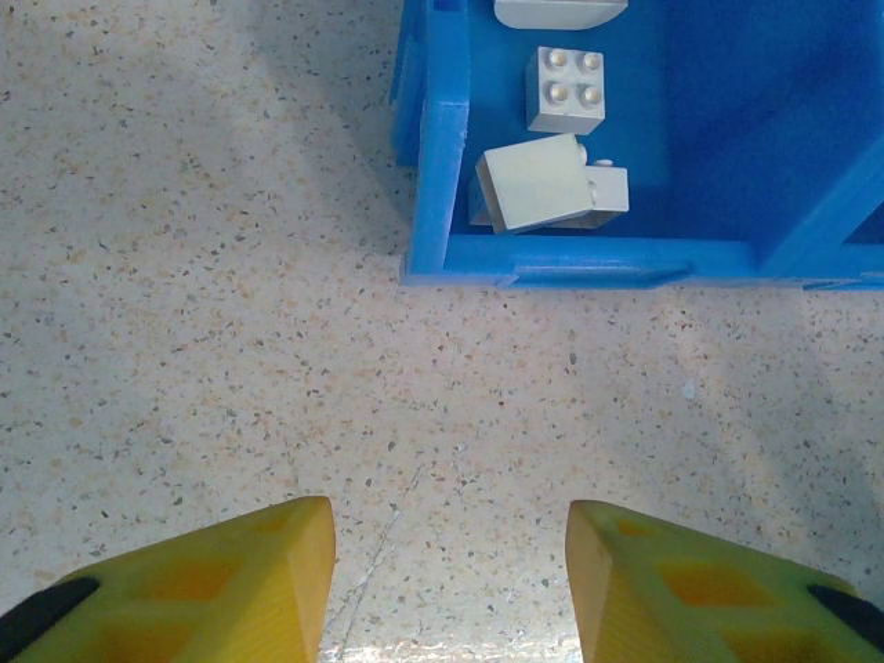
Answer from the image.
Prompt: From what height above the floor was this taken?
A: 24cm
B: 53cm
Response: A

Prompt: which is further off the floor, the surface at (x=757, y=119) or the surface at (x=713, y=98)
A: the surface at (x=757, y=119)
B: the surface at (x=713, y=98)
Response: A

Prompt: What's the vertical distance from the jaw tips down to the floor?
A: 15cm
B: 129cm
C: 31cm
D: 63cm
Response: A

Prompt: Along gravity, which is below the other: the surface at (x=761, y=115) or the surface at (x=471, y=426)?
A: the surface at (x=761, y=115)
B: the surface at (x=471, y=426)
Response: B

